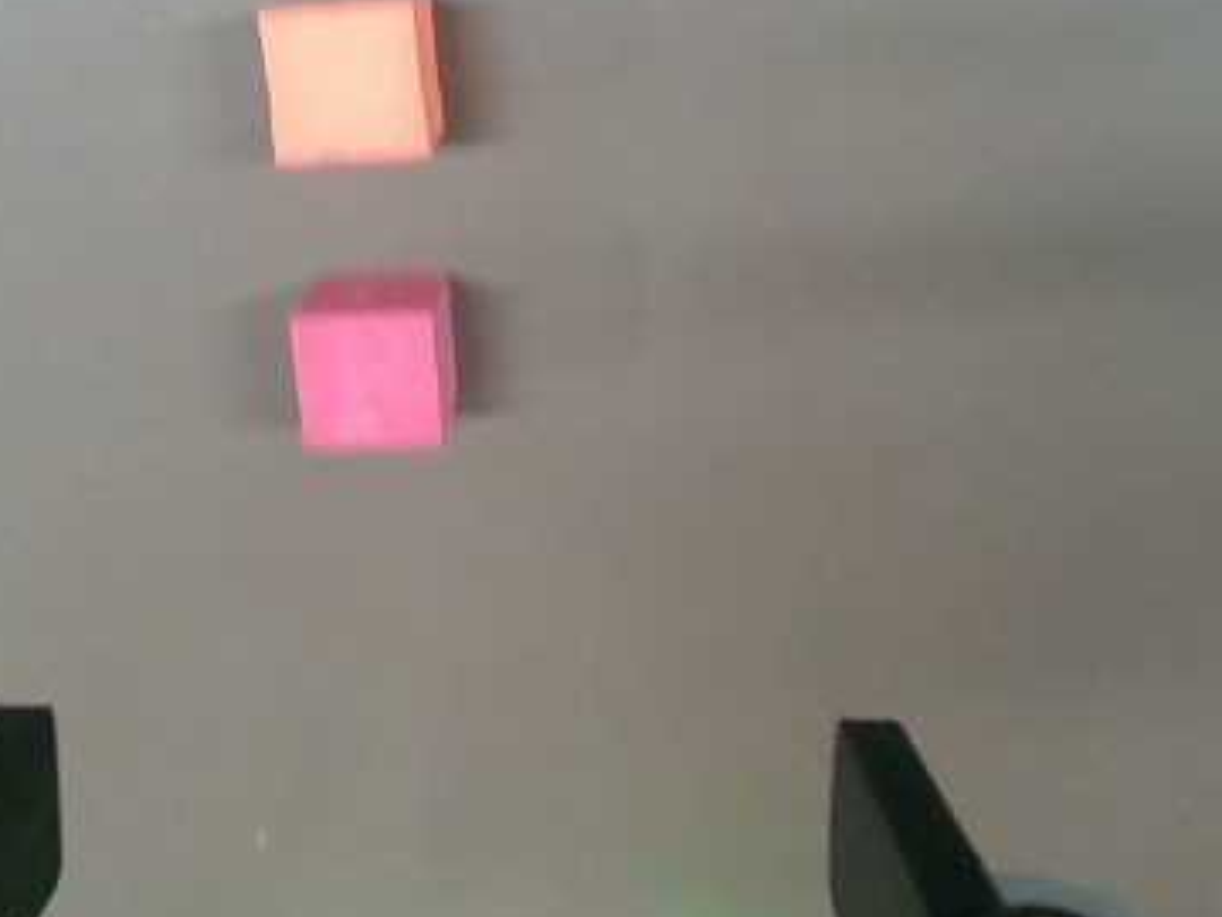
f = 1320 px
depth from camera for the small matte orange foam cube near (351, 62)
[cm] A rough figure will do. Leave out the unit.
51

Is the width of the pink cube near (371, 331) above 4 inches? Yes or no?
No

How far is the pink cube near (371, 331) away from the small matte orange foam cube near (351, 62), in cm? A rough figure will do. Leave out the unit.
11

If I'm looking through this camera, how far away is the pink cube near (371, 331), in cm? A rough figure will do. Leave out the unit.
54

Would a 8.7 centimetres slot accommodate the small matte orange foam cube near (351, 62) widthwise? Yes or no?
Yes

